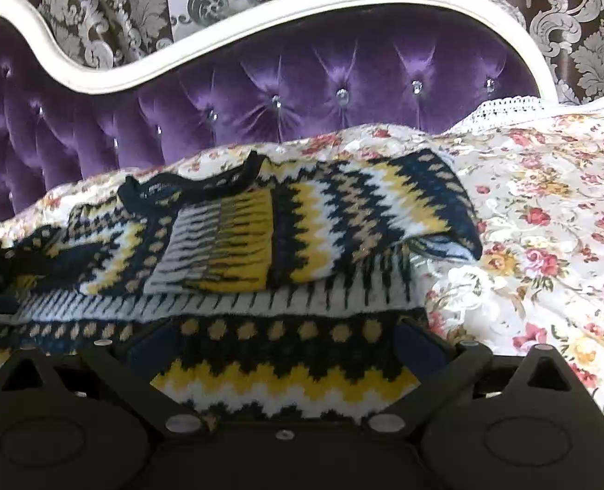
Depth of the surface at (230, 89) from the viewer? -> 40.7 cm
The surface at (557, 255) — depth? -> 17.3 cm
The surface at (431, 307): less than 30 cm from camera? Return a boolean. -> true
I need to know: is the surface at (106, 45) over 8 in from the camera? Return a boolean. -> true
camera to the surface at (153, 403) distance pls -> 6.0 cm
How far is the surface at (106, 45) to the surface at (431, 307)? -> 59.4 cm
